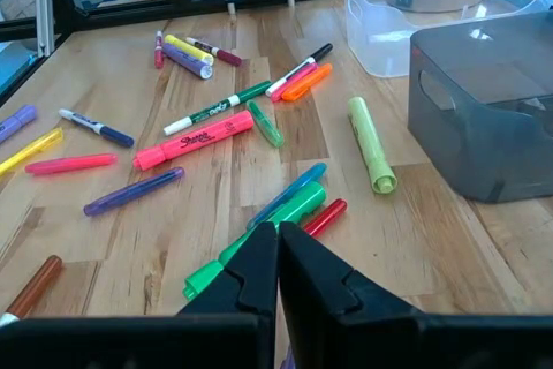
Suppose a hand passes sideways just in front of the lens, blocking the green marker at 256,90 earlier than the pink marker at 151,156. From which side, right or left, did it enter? right
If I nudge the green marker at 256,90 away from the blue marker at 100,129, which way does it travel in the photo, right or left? right
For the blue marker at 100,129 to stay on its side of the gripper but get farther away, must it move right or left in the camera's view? left
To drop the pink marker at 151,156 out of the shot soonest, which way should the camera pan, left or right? right
